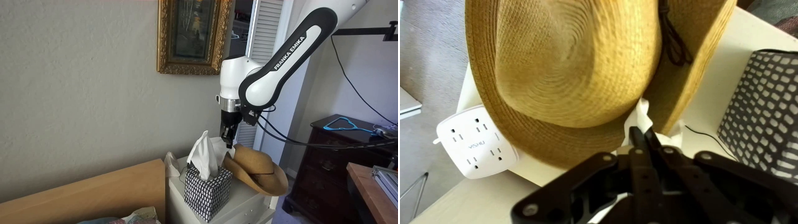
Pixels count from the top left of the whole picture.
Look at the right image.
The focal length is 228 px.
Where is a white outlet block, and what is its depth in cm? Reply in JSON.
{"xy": [478, 141], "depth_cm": 32.2}
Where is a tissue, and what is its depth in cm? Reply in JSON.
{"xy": [642, 119], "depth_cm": 16.2}
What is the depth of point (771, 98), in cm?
20.9
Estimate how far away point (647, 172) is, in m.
0.102
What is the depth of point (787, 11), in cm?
54.7
